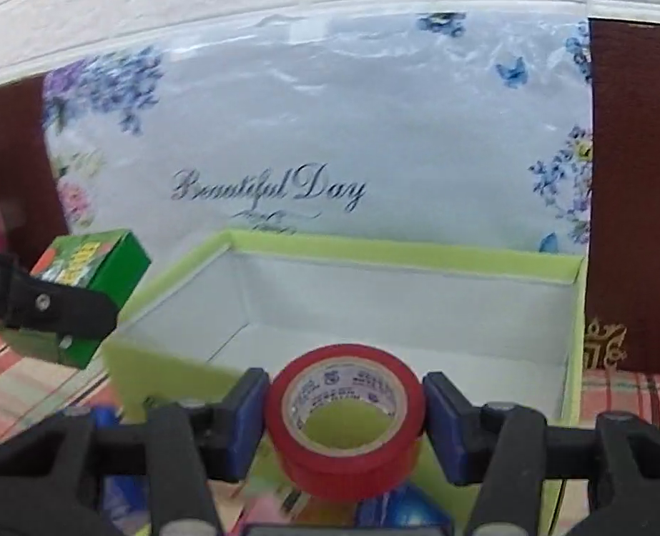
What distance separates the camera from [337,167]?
37.0 centimetres

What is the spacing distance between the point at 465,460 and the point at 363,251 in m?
0.288

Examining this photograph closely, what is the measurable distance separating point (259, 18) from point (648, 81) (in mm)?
275

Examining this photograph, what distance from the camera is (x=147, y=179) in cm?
44.3

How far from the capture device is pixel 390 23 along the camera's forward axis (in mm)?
317

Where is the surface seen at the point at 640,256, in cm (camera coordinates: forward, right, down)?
(31.1, 20.6, -0.7)

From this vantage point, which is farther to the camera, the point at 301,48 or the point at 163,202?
the point at 163,202

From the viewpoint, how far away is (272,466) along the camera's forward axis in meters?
0.287

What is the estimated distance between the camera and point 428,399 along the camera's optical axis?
0.122m

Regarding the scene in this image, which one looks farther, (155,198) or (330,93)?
(155,198)

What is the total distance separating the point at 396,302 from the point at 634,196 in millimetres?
184

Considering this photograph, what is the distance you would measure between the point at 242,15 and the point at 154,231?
0.207 metres

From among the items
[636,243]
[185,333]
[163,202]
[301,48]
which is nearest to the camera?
[636,243]

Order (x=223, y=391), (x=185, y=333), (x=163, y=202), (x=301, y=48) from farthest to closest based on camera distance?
1. (x=163, y=202)
2. (x=185, y=333)
3. (x=301, y=48)
4. (x=223, y=391)

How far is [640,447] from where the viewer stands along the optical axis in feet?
0.252

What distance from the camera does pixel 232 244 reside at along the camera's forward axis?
0.431 metres

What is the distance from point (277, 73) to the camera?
1.173 feet

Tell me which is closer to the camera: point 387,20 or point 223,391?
point 223,391

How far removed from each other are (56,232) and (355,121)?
37.0 cm

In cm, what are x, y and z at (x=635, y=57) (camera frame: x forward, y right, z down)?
(26.4, 18.4, -12.6)

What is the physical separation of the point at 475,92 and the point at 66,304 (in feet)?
0.870

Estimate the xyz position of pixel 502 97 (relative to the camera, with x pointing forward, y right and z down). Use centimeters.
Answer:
(30.7, 10.7, -10.6)

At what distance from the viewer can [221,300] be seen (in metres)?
0.428
